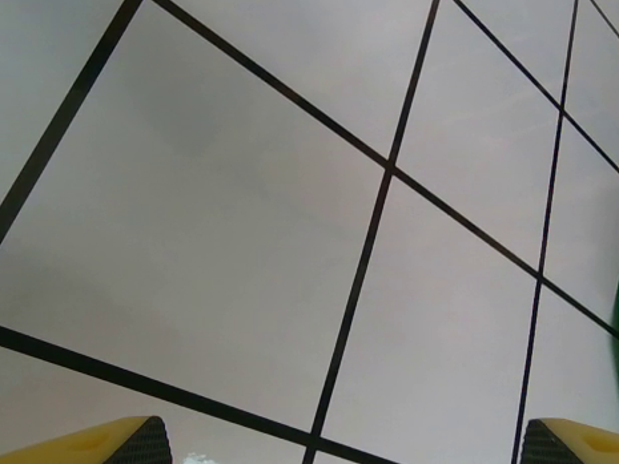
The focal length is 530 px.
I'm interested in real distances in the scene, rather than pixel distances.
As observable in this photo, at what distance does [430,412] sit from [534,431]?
0.104 metres

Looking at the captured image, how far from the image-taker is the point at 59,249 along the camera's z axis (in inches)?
5.04

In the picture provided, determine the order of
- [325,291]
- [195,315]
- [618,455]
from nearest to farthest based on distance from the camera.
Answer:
[618,455] → [195,315] → [325,291]

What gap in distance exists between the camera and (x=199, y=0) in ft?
0.534

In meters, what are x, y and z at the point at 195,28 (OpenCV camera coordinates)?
(-0.034, -0.060, 0.160)

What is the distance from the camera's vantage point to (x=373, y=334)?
0.177 meters

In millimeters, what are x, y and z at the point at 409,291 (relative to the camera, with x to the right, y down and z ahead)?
(37, 22, 190)

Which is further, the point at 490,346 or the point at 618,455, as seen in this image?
the point at 490,346

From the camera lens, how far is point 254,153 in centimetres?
16.4

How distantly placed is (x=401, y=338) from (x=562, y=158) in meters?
0.153

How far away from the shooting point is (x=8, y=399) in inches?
4.58

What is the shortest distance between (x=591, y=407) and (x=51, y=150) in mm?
255

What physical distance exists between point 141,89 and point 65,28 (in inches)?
0.89

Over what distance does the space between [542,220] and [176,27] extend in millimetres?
185

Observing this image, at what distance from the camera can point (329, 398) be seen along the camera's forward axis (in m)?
0.163

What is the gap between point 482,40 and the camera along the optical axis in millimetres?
246

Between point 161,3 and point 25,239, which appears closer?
point 25,239

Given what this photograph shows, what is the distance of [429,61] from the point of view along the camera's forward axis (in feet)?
0.725

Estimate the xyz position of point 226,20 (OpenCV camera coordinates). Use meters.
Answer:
(-0.025, -0.066, 0.167)

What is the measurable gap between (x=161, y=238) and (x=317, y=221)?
0.052 meters

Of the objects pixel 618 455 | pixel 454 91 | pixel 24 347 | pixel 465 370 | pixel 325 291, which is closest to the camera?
pixel 618 455

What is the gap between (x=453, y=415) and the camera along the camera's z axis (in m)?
0.192

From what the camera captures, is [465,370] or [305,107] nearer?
[305,107]
